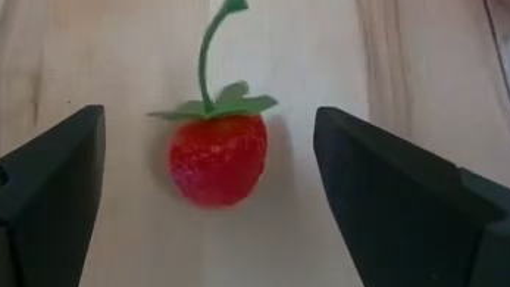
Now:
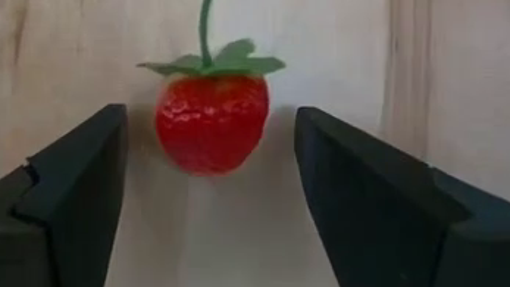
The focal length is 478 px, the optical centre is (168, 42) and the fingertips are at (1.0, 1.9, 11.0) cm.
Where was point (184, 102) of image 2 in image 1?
[191, 143]
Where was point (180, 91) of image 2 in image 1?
[187, 135]
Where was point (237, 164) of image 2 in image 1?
[244, 195]
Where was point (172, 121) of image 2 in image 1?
[183, 162]
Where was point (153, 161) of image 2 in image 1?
[168, 199]
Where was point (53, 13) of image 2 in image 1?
[64, 78]
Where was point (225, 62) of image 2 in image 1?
[224, 104]
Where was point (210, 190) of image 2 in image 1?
[222, 221]
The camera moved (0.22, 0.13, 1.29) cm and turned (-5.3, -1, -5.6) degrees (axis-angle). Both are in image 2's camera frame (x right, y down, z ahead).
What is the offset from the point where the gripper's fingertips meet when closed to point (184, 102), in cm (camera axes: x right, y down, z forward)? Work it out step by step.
Same point in image 1: (191, 143)
Lens distortion: small
Without the rotation = (191, 143) rotated by (5.3, 1, 5.6) degrees = (191, 100)
Disparity in x = 191 - 184 = 7 px, too small to triangulate
Estimated depth: about 9.5 cm
Right of the camera = (x - centre x) * depth / focal length = (184 - 168) * 9.5 / 478 = 0.3 cm
Down from the camera = (y - centre y) * depth / focal length = (102 - 42) * 9.5 / 478 = 1.2 cm
Offset = (right, down, depth) - fingertips = (0.3, 1.2, 9.5) - (1.0, 1.9, 11.0) = (-0.7, -0.7, -1.5) cm
Between the fingers? maybe
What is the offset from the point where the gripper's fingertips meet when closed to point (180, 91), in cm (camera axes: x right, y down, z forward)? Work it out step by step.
Same point in image 1: (187, 135)
Lens distortion: small
Without the rotation = (187, 135) rotated by (5.3, 1, 5.6) degrees = (188, 92)
Disparity in x = 188 - 180 = 8 px, too small to triangulate
Estimated depth: about 9.6 cm
Right of the camera = (x - centre x) * depth / focal length = (180 - 168) * 9.6 / 478 = 0.2 cm
Down from the camera = (y - centre y) * depth / focal length = (91 - 42) * 9.6 / 478 = 1.0 cm
Offset = (right, down, depth) - fingertips = (0.2, 1.0, 9.6) - (1.0, 1.9, 11.0) = (-0.8, -0.9, -1.4) cm
Between the fingers? maybe
